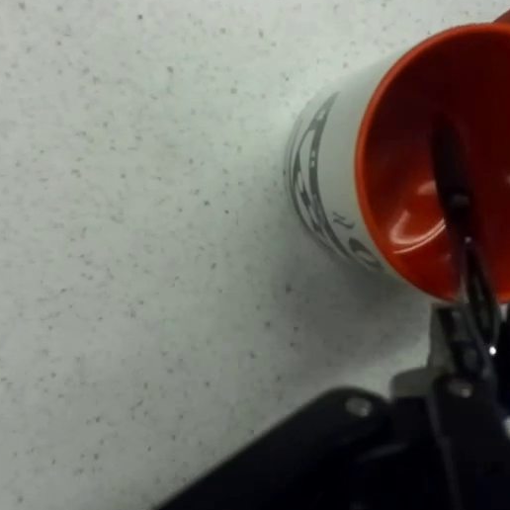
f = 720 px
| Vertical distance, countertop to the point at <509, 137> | 50 mm |
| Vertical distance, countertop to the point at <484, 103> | 47 mm |
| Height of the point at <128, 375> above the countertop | 0 mm |
